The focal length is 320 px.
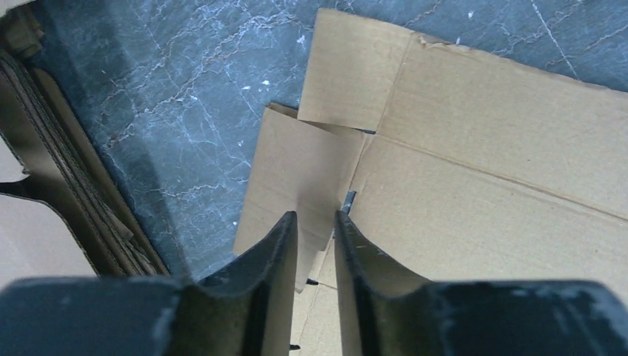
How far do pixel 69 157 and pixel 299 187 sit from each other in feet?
0.390

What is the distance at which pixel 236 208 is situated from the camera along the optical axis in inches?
7.15

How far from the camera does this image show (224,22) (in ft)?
0.498

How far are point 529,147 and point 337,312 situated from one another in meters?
0.134

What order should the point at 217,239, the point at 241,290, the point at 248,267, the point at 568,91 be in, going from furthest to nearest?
the point at 217,239 → the point at 568,91 → the point at 248,267 → the point at 241,290

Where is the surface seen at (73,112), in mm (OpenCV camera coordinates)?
(-142, -39, 184)

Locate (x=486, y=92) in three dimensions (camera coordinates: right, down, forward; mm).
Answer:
(72, -37, 138)

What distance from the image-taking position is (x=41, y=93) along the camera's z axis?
0.557ft

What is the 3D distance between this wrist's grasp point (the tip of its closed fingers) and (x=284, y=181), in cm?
2.9

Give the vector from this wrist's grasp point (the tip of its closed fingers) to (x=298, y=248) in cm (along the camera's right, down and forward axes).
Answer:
(-0.9, 2.0, 2.7)

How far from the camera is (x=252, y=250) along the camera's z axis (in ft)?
0.318

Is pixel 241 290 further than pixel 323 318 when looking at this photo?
No

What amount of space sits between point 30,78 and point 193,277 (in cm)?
13.8

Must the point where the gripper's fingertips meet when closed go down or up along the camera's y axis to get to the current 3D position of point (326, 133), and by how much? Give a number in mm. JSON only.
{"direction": "up", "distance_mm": 41}

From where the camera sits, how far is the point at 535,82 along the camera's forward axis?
0.438ft

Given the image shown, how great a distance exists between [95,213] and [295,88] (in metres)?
0.122

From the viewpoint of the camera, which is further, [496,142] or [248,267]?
[496,142]

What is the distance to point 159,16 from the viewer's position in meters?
0.157

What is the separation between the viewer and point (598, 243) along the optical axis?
14.8cm

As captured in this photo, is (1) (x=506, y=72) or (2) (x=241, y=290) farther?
(1) (x=506, y=72)

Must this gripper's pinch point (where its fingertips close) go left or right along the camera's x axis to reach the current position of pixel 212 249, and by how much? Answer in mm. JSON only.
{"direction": "left", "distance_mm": 63}

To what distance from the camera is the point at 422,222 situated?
0.530ft

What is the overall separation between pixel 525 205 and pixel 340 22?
0.392 ft

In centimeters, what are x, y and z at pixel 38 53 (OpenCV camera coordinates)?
(-15.7, -7.0, 17.7)

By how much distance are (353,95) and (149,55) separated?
108mm

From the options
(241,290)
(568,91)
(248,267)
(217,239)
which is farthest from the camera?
(217,239)

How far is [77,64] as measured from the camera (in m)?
0.174
